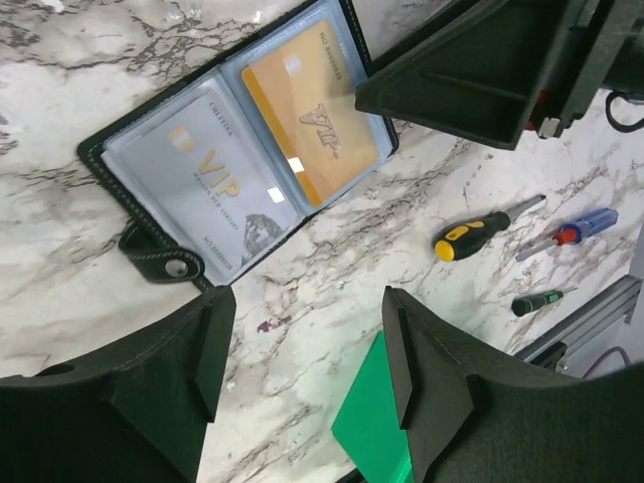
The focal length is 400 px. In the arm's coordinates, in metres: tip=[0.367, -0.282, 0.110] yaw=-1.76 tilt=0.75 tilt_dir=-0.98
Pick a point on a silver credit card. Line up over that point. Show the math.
Silver credit card: at (206, 186)
Going straight down, the gripper lands at: (224, 230)
Error right in the image ≈ -0.007 m
Error up in the image ≈ 0.025 m
Image right, in the arm's axes = (cos(yaw), sin(yaw)) = (cos(-1.76), sin(-1.76)) = (-0.188, -0.982)
Image up, in the arm's axes = (-sin(yaw), cos(yaw)) = (0.982, -0.188)
Move = error right * image right + error up * image up = -0.007 * (-0.188, -0.982) + 0.025 * (0.982, -0.188) = (0.026, 0.002) m
New position = tip + move = (0.367, -0.282) + (0.026, 0.002) = (0.393, -0.280) m
Length of the move = sqrt(0.026^2 + 0.002^2) = 0.026 m
Lined up already (within 0.02 m)? 0.026 >= 0.02, so no
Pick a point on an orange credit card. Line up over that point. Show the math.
Orange credit card: at (312, 111)
Going straight down, the gripper lands at: (224, 230)
Error right in the image ≈ 0.049 m
Error up in the image ≈ 0.062 m
Image right, in the arm's axes = (cos(yaw), sin(yaw)) = (cos(-1.76), sin(-1.76)) = (-0.188, -0.982)
Image up, in the arm's axes = (-sin(yaw), cos(yaw)) = (0.982, -0.188)
Move = error right * image right + error up * image up = 0.049 * (-0.188, -0.982) + 0.062 * (0.982, -0.188) = (0.052, -0.060) m
New position = tip + move = (0.367, -0.282) + (0.052, -0.060) = (0.419, -0.342) m
Length of the move = sqrt(0.052^2 + (-0.060)^2) = 0.079 m
Lined up already (within 0.02 m)? 0.079 >= 0.02, so no
